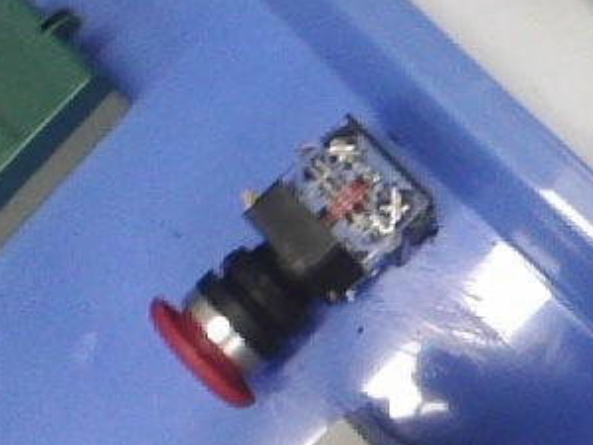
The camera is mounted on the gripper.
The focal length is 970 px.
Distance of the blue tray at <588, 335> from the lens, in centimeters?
26.1 cm
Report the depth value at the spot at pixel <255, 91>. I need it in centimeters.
29.0 cm
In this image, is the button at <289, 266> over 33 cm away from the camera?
No
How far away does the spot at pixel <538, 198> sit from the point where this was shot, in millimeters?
243 mm
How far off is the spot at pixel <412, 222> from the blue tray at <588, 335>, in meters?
0.058 m
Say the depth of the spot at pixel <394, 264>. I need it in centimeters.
27.2 cm
